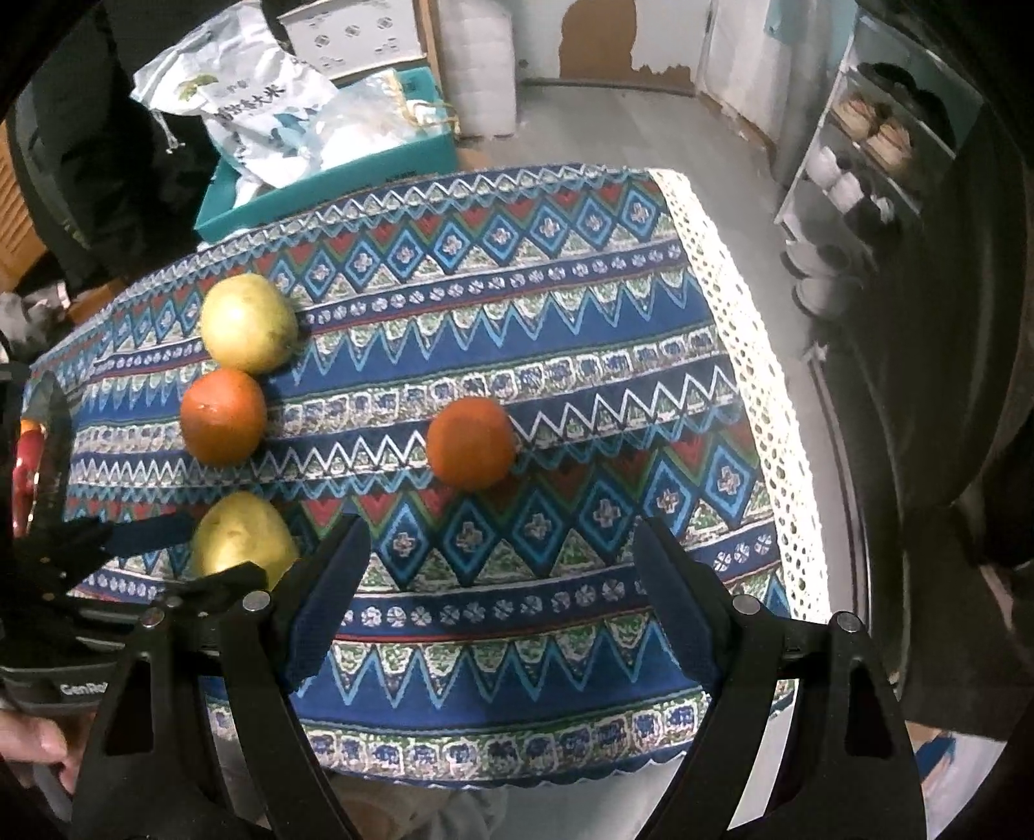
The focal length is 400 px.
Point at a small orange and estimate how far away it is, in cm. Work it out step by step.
Position in the image: (470, 441)
Edges: (455, 401), (486, 488)
Size in the image = √((486 - 455)² + (488 - 401)²) = 92 px
Physical size ≈ 4.5 cm
Depth = focal length × physical size / size in the image = 400 × 4.5 / 92 = 19.6 cm
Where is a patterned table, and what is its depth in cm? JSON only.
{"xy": [582, 311], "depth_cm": 25.0}
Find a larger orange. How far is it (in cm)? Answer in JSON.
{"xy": [223, 417], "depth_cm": 19.6}
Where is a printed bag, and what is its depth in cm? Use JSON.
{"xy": [259, 117], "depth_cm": 33.7}
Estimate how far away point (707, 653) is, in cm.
6.0
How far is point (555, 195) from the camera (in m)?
0.270
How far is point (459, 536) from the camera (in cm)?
20.6
